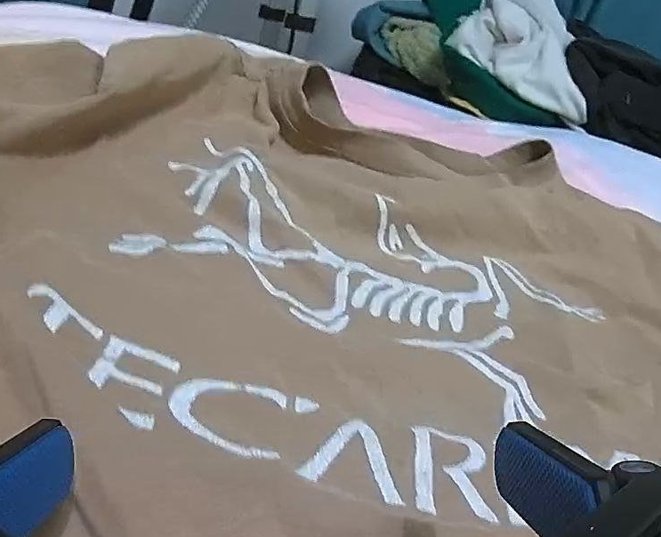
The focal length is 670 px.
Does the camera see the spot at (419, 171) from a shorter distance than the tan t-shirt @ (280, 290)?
No.

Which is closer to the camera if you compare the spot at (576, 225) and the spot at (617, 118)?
The spot at (576, 225).

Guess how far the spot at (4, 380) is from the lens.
18.9 cm.

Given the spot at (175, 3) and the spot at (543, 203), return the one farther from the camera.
The spot at (175, 3).

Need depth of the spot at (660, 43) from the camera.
161.6 cm.

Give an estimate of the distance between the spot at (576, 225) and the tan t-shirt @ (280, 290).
22.9 cm.

